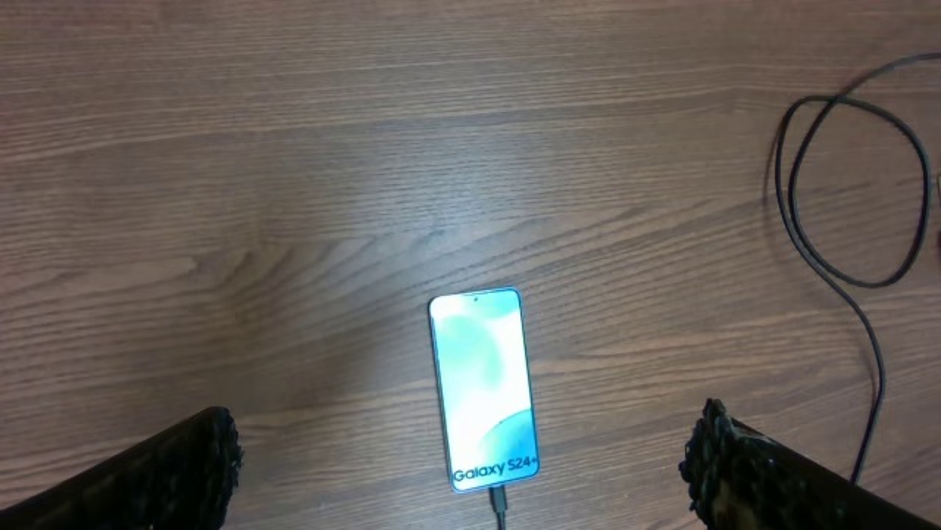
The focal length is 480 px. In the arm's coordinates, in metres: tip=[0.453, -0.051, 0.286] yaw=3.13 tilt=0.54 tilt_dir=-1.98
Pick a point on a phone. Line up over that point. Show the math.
Phone: at (491, 446)
Going straight down, the gripper lands at: (385, 322)
Gap right in the image ≈ 0.087 m
Gap up in the image ≈ -0.101 m
Image right, in the arm's axes = (cos(yaw), sin(yaw)) = (cos(3.13), sin(3.13)) = (-1.000, 0.012)
Image up, in the arm's axes = (-sin(yaw), cos(yaw)) = (-0.012, -1.000)
Move = gap right × image right + gap up × image up = 0.087 × (-1.000, 0.012) + (-0.101) × (-0.012, -1.000) = (-0.086, 0.102) m
New position = tip + move = (0.453, -0.051) + (-0.086, 0.102) = (0.367, 0.051) m
Length of the move = √((-0.086)² + 0.102²) = 0.133 m
Lined up already (within 0.02 m)? 0.133 ≥ 0.02, so no
